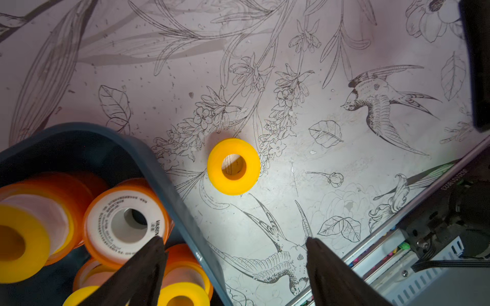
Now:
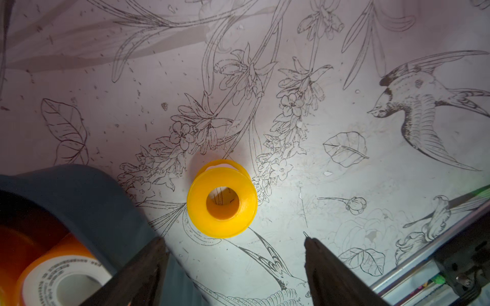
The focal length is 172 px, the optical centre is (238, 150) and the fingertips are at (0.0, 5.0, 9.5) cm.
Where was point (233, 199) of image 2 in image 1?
[240, 170]
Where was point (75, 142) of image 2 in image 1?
[121, 119]
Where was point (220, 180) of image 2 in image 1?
[233, 148]
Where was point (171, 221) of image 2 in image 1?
[190, 187]
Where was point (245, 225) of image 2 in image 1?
[251, 186]
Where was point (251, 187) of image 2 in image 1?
[256, 157]
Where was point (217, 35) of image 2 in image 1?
[232, 46]
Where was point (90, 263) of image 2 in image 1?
[139, 199]
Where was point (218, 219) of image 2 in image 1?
[231, 180]
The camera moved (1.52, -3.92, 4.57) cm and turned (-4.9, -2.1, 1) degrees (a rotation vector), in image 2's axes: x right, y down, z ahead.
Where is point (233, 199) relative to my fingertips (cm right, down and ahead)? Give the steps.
Same point in image 1: (240, 170)
Lens distortion: small
Corrected for the turn = (240, 170) rotated by (4.9, 2.1, -1) degrees = (247, 155)
Shift in y = 155 − 199 = -44 px
Pixels from centre = 155 − 150 = 5 px
Depth = (focal length × move down − pixels from centre × move ahead) / shift = (172 × (-3.92) − 5 × 4.57) / (-44) = (-674.24 − 22.85) / (-44) = -697.09 / (-44) = 15.8 cm
Right of the camera ≈ -0.4 cm
Down from the camera ≈ 4.3 cm
From the fingertips = (right, down, depth) − fingertips = (-0.4, 4.3, 15.8) − (0.0, 5.0, 9.5) = (-0.4, -0.7, 6.3) cm
Would closing now pinch that exact spot? no
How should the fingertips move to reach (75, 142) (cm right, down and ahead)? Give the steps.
Same point in image 1: (121, 119)
Lens distortion: small
Corrected for the turn = (121, 119) rotated by (4.9, 2.1, -1) degrees = (127, 106)
Shift in x = 127 − 75 = 52 px
Pixels from centre = 127 − 238 = -111 px
Depth = (focal length × move right − pixels from centre × move ahead) / shift = (172 × 1.52 − (-111) × 4.57) / 52 = (261.44 − (-507.27)) / 52 = 768.71 / 52 = 14.8 cm
Right of the camera = (x − centre x) × depth / focal length = (75 − 238) × 14.8 / 172 = -14.0 cm
Down from the camera = (y − centre y) × depth / focal length = (142 − 150) × 14.8 / 172 = -0.7 cm
From the fingertips = (right, down, depth) − fingertips = (-14.0, -0.7, 14.8) − (0.0, 5.0, 9.5) = (-14.0, -5.7, 5.3) cm
Would closing now pinch that exact spot? no
